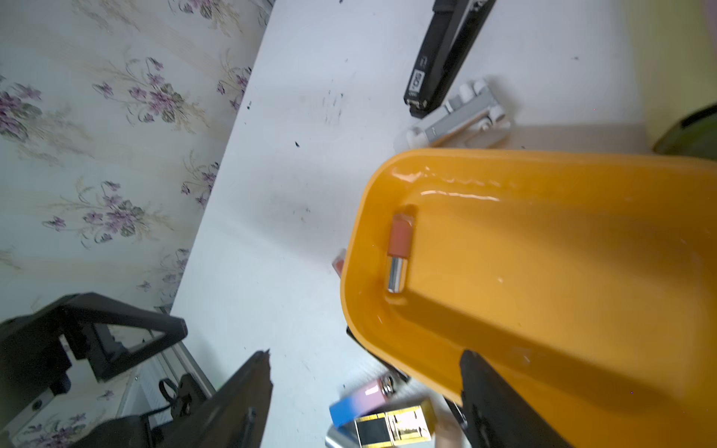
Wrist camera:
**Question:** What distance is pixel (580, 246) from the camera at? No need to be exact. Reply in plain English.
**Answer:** The distance between the lens and pixel (580, 246) is 20 centimeters.

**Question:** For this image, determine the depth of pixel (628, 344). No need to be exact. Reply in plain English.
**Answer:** From the viewpoint of this photo, pixel (628, 344) is 17 centimeters away.

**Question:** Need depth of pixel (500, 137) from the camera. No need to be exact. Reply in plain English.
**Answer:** The distance between the lens and pixel (500, 137) is 24 centimeters.

